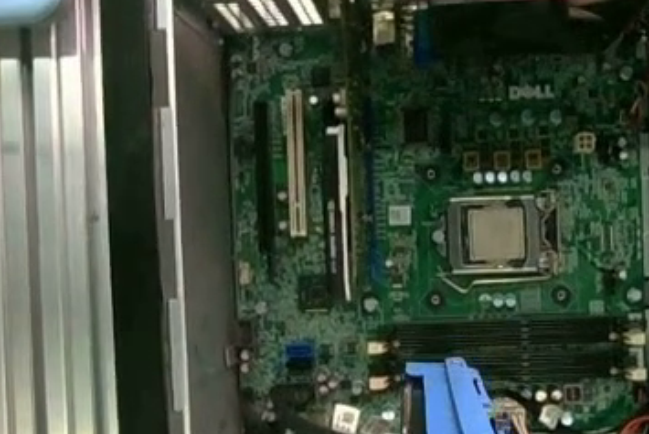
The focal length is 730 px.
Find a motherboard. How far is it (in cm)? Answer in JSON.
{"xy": [437, 207], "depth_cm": 43.1}
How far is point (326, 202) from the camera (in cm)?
36.5
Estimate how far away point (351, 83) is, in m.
0.372
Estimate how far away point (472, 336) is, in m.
0.427
